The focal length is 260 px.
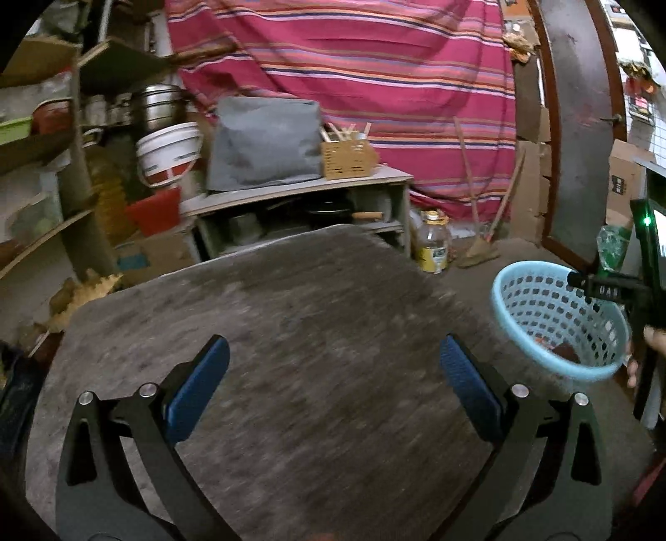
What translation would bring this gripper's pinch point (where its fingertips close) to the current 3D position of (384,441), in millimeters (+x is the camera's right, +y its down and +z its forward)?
(43, 109, 42)

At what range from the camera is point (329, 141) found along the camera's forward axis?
82.0 cm

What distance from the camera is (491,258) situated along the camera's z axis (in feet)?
4.253

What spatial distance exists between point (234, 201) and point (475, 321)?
76.2 cm

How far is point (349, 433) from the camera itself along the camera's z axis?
0.603 ft

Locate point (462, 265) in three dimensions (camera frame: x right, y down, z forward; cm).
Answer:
(70.4, -0.2, 127.4)

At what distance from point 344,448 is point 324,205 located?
843 mm

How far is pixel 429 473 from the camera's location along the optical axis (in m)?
0.138

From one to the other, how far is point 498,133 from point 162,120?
5.754 feet

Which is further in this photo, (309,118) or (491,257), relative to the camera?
(491,257)

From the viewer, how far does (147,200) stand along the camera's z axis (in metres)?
0.683

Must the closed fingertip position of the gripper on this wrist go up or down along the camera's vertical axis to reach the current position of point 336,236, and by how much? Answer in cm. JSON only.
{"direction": "up", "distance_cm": 9.3}

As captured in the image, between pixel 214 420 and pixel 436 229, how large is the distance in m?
1.163

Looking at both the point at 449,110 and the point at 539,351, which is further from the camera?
the point at 449,110

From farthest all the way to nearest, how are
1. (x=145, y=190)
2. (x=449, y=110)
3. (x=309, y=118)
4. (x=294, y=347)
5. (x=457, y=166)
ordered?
(x=457, y=166) > (x=449, y=110) > (x=145, y=190) > (x=309, y=118) > (x=294, y=347)

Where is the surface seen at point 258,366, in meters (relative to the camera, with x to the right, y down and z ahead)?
(-0.083, 0.111, 0.262)

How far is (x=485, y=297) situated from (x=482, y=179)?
731mm

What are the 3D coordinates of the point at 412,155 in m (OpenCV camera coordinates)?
(0.402, -0.554, 1.172)

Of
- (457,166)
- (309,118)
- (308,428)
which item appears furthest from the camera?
(457,166)

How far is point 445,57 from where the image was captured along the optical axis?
93.0 cm

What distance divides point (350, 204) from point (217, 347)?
0.855 metres

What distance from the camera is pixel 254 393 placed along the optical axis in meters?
0.229

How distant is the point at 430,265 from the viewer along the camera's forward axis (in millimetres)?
1172

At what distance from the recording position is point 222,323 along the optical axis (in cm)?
33.2

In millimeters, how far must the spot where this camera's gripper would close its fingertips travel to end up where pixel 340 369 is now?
137

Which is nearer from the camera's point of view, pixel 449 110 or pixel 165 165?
pixel 165 165

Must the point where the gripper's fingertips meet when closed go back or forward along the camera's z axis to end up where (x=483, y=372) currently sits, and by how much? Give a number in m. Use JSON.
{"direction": "back", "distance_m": 0.056}
